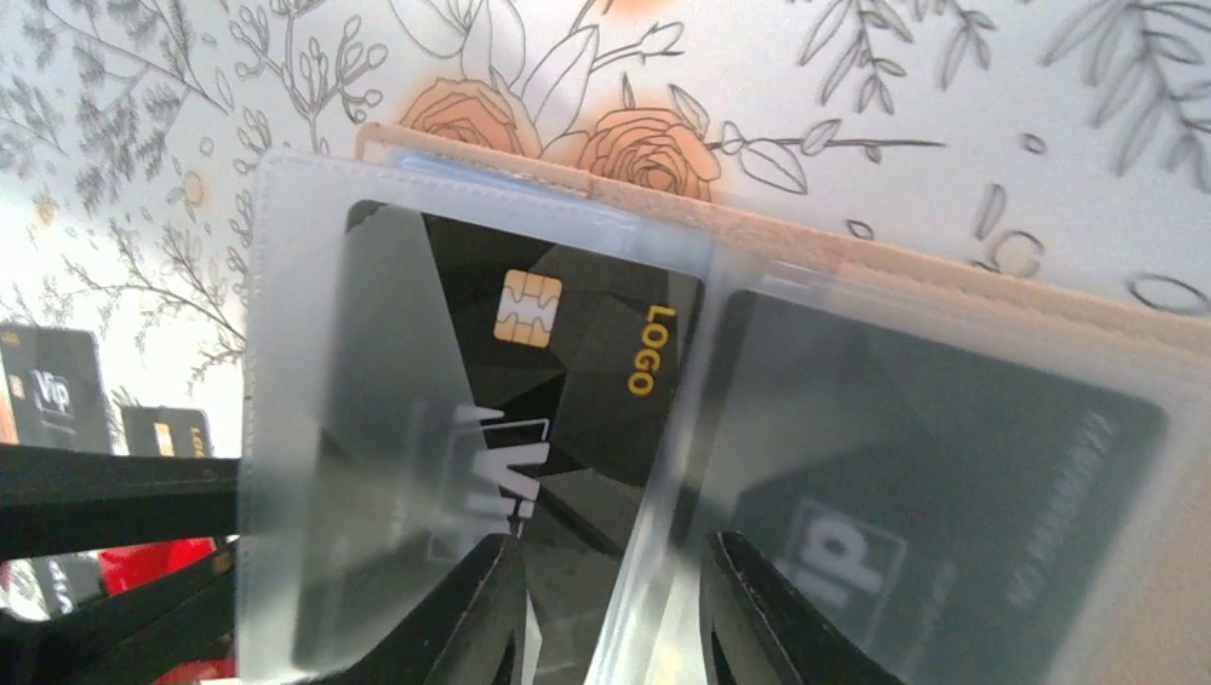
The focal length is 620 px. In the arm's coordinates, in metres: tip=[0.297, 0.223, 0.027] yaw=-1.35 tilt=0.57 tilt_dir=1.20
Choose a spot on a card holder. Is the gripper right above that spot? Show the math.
Card holder: at (931, 421)
Where the gripper would land: (646, 543)
Error right in the picture ≈ 0.041 m
Error up in the picture ≈ 0.025 m
Picture right, in the arm's axes = (cos(yaw), sin(yaw)) = (cos(-1.35), sin(-1.35)) = (0.219, -0.976)
Picture up, in the arm's axes = (-sin(yaw), cos(yaw)) = (0.976, 0.219)
Move = error right · picture right + error up · picture up = 0.041 · (0.219, -0.976) + 0.025 · (0.976, 0.219) = (0.033, -0.035) m
Target = tip + move = (0.297, 0.223) + (0.033, -0.035) = (0.330, 0.188) m
Distance to move = √(0.033² + (-0.035)²) = 0.048 m
Lined up (within 0.02 m)? 0.048 ≥ 0.02, so no
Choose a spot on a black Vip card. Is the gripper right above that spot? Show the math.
Black Vip card: at (947, 464)
Where the gripper would land: (646, 543)
Error right in the picture ≈ 0.043 m
Error up in the picture ≈ 0.018 m
Picture right, in the arm's axes = (cos(yaw), sin(yaw)) = (cos(-1.35), sin(-1.35)) = (0.219, -0.976)
Picture up, in the arm's axes = (-sin(yaw), cos(yaw)) = (0.976, 0.219)
Move = error right · picture right + error up · picture up = 0.043 · (0.219, -0.976) + 0.018 · (0.976, 0.219) = (0.027, -0.038) m
Target = tip + move = (0.297, 0.223) + (0.027, -0.038) = (0.324, 0.185) m
Distance to move = √(0.027² + (-0.038)²) = 0.047 m
Lined up (within 0.02 m)? 0.047 ≥ 0.02, so no
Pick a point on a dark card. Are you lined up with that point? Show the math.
Dark card: at (166, 431)
Where the gripper would land: (646, 543)
Error right in the picture ≈ -0.177 m
Error up in the picture ≈ -0.004 m
Picture right, in the arm's axes = (cos(yaw), sin(yaw)) = (cos(-1.35), sin(-1.35)) = (0.219, -0.976)
Picture up, in the arm's axes = (-sin(yaw), cos(yaw)) = (0.976, 0.219)
Move = error right · picture right + error up · picture up = -0.177 · (0.219, -0.976) + (-0.004) · (0.976, 0.219) = (-0.043, 0.172) m
Target = tip + move = (0.297, 0.223) + (-0.043, 0.172) = (0.254, 0.395) m
Distance to move = √((-0.043)² + 0.172²) = 0.177 m
Lined up (within 0.02 m)? 0.177 ≥ 0.02, so no
